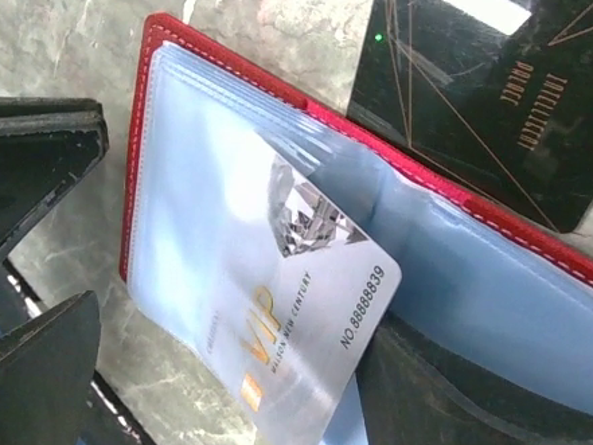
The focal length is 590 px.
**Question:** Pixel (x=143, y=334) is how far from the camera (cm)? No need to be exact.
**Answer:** approx. 23cm

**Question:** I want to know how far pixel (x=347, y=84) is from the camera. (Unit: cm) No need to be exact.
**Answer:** approx. 14cm

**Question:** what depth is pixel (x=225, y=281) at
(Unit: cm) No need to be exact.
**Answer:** approx. 17cm

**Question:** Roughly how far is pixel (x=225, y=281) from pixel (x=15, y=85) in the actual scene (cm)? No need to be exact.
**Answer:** approx. 13cm

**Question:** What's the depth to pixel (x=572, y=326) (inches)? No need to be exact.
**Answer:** approx. 5in

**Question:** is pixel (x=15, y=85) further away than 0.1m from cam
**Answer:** yes

